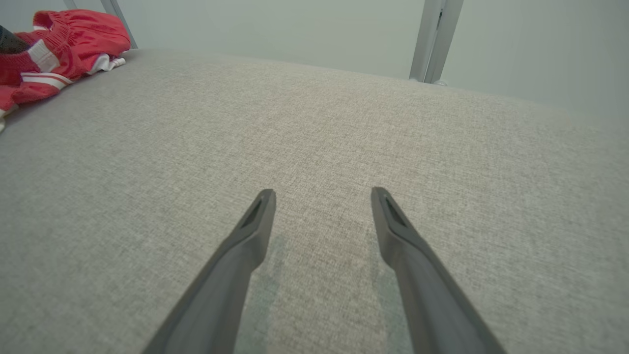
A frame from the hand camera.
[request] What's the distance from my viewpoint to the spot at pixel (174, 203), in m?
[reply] It's roughly 0.14 meters from the lens.
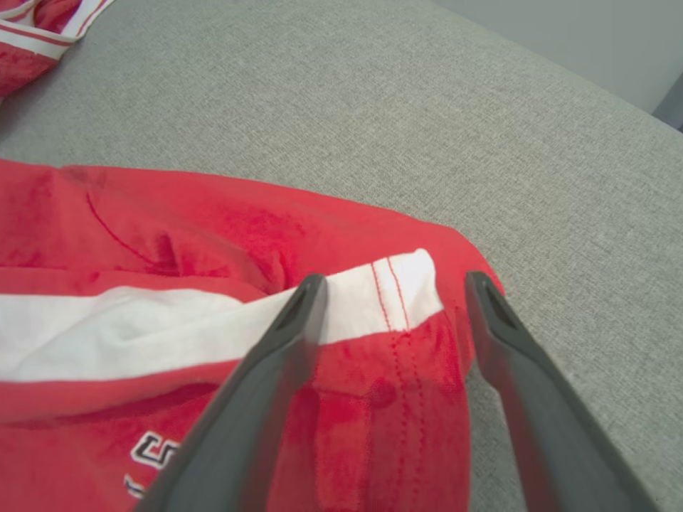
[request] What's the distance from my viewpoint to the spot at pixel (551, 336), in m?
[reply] It's roughly 0.14 meters from the lens.
